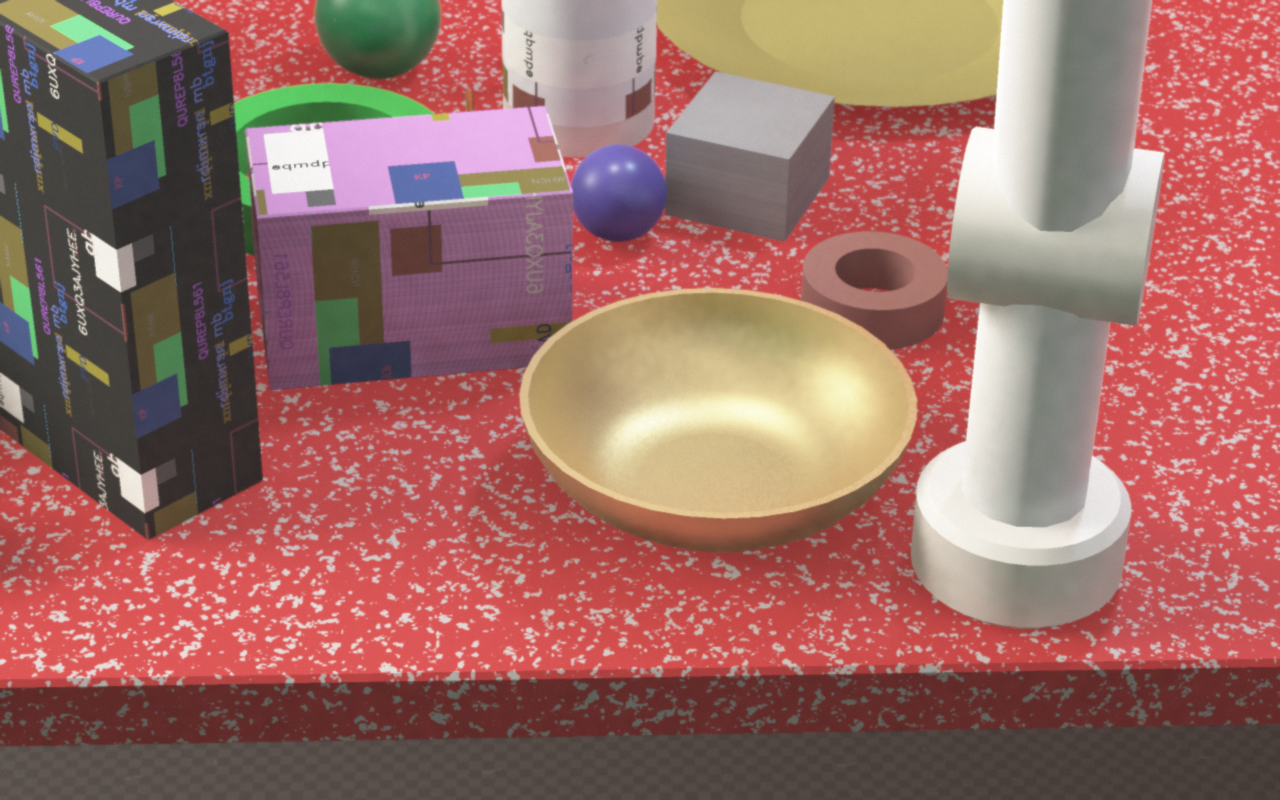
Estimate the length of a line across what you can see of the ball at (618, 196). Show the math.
Actual size ≈ 3.9 cm
Edges: (618, 145), (618, 241)
Apparent size = 241 - 145 = 96 px
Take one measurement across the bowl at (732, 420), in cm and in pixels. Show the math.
Actual size ≈ 13.8 cm
Edges: (523, 420), (915, 420)
Apparent size = 915 - 523 = 392 px
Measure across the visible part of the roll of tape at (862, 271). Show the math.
Actual size ≈ 6.0 cm
Edges: (816, 246), (943, 317)
Apparent size = √((943 - 816)² + (317 - 246)²) = 145 px
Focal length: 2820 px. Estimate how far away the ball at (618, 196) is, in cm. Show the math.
Depth = focal length × actual size / apparent size = 2820 × 3.9 / 96 = 114.6 cm
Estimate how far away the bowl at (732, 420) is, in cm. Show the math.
Depth = focal length × actual size / apparent size = 2820 × 13.8 / 392 = 99.3 cm
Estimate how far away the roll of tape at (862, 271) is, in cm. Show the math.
Depth = focal length × actual size / apparent size = 2820 × 6.0 / 145 = 116.7 cm
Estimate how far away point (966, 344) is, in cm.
110.6
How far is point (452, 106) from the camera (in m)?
1.254
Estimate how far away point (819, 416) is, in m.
1.046
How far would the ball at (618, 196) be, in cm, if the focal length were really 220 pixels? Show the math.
Depth = focal length × actual size / apparent size = 220 × 3.9 / 96 = 8.9 cm
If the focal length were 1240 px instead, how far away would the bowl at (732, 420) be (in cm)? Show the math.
Depth = focal length × actual size / apparent size = 1240 × 13.8 / 392 = 43.7 cm
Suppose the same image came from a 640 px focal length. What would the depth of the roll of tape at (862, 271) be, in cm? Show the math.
Depth = focal length × actual size / apparent size = 640 × 6.0 / 145 = 26.5 cm
